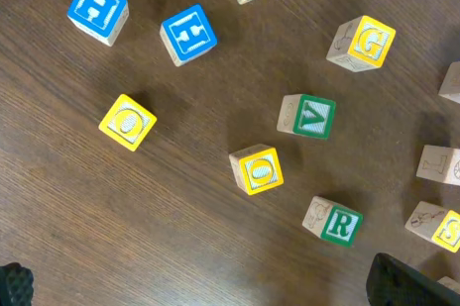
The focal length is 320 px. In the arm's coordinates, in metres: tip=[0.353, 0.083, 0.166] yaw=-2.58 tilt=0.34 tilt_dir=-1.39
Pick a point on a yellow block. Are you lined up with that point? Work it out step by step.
Yellow block: at (457, 226)
Spot straight below the gripper: (160, 176)
Offset right in the image ≈ 0.258 m
Offset up in the image ≈ -0.043 m
Image right, in the arm's axes = (cos(yaw), sin(yaw)) = (cos(-2.58), sin(-2.58)) = (-0.846, -0.533)
Image up, in the arm's axes = (-sin(yaw), cos(yaw)) = (0.533, -0.846)
Move = offset right × image right + offset up × image up = 0.258 × (-0.846, -0.533) + (-0.043) × (0.533, -0.846) = (-0.241, -0.101) m
Target = tip + move = (0.353, 0.083) + (-0.241, -0.101) = (0.112, -0.018) m
Distance to move = √((-0.241)² + (-0.101)²) = 0.261 m
Lined up (within 0.02 m)? 0.261 ≥ 0.02, so no
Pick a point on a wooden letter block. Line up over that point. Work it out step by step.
Wooden letter block: at (128, 121)
Spot straight below the gripper: (160, 176)
Offset right in the image ≈ -0.023 m
Offset up in the image ≈ 0.046 m
Image right, in the arm's axes = (cos(yaw), sin(yaw)) = (cos(-2.58), sin(-2.58)) = (-0.846, -0.533)
Image up, in the arm's axes = (-sin(yaw), cos(yaw)) = (0.533, -0.846)
Move = offset right × image right + offset up × image up = -0.023 × (-0.846, -0.533) + 0.046 × (0.533, -0.846) = (0.044, -0.027) m
Target = tip + move = (0.353, 0.083) + (0.044, -0.027) = (0.397, 0.056) m
Distance to move = √(0.044² + (-0.027)²) = 0.052 m
Lined up to begin with (within 0.02 m)? 0.052 ≥ 0.02, so no
